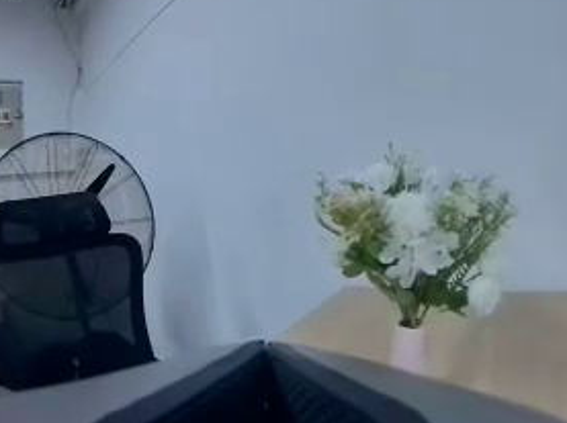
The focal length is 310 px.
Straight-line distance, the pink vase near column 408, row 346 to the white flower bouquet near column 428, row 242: 0.159 meters.
